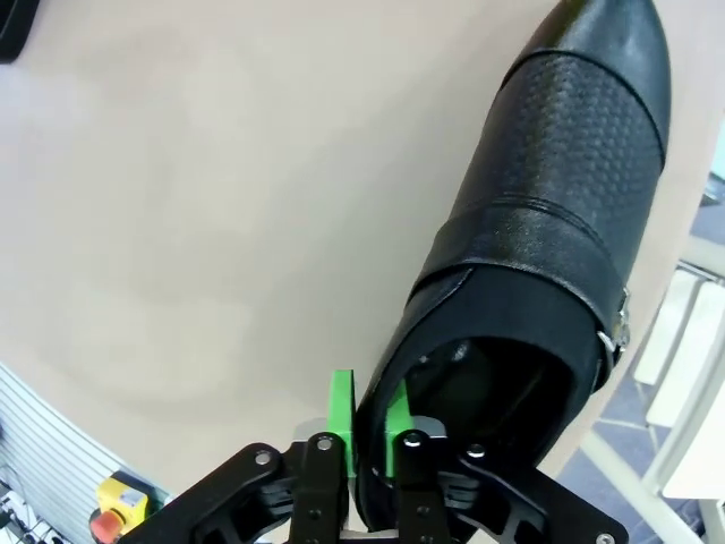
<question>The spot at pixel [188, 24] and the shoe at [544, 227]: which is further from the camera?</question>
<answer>The spot at pixel [188, 24] is the farther one.</answer>
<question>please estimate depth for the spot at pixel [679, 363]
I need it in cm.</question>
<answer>Maybe 62.1 centimeters.</answer>
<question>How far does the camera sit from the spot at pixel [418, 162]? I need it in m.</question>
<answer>About 0.189 meters.</answer>
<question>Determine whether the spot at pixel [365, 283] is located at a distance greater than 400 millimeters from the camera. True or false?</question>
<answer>False.</answer>
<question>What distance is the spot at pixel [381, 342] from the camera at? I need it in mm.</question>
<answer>About 213 millimeters.</answer>
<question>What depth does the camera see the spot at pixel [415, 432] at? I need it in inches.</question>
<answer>I'd estimate 4.5 inches.</answer>
